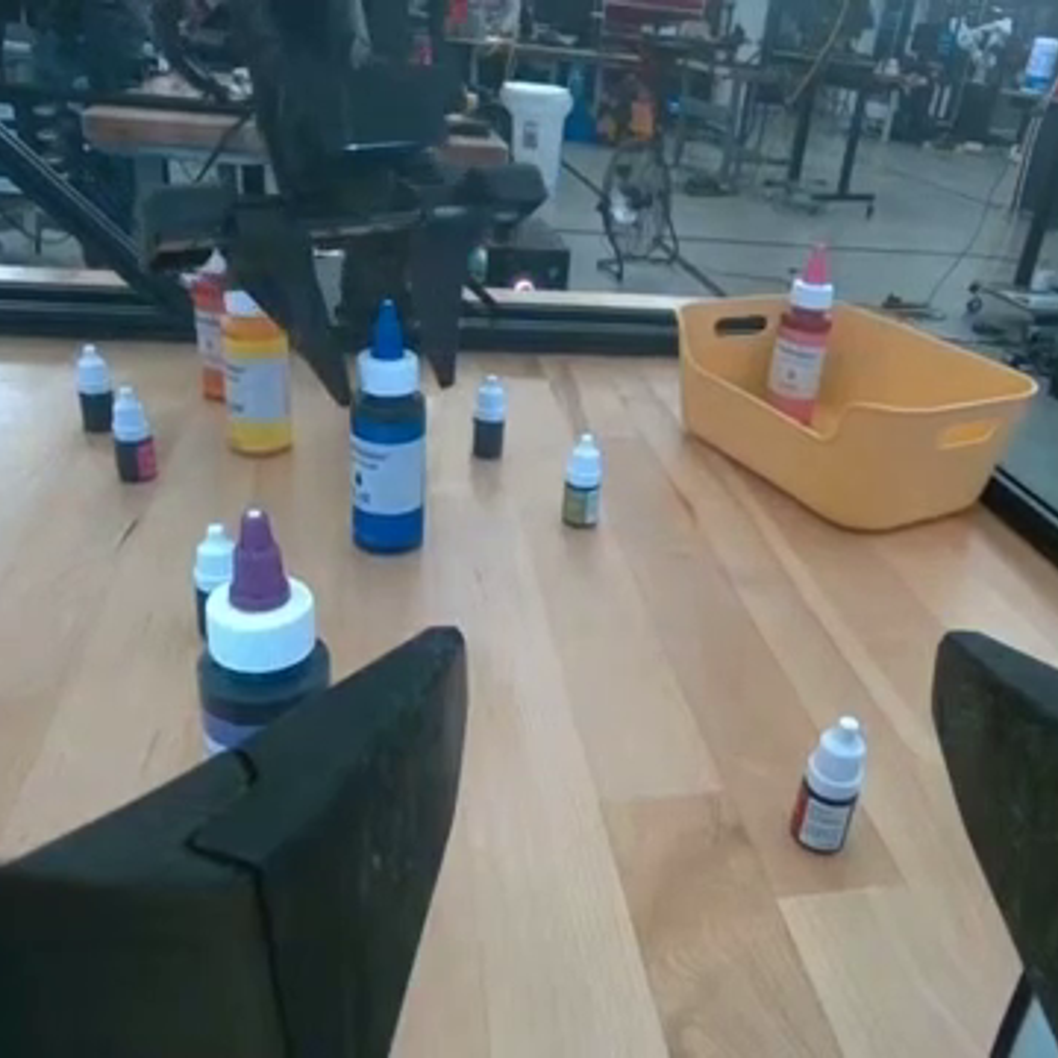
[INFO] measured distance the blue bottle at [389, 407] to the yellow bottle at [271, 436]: 5.5 inches
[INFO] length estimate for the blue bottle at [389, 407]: 4.4 inches
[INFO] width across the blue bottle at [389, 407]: 1.3 inches
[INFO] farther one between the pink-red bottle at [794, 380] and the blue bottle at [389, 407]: the pink-red bottle
